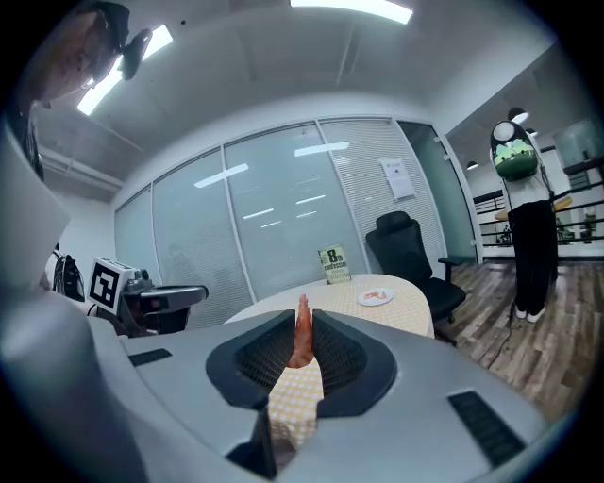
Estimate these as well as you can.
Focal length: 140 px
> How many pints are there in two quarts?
Four pints.
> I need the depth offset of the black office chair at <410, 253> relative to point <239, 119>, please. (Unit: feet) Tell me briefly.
Roughly -0.9 feet.
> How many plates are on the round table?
One plate.
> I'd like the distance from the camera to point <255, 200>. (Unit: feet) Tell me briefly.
The camera is 4.2 feet from point <255, 200>.
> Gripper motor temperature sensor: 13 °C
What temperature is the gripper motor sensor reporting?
The sensor is reporting 13 °C.
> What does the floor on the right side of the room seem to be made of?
It seems to be made of wood or wood-look planks.
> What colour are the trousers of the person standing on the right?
The trousers are black.
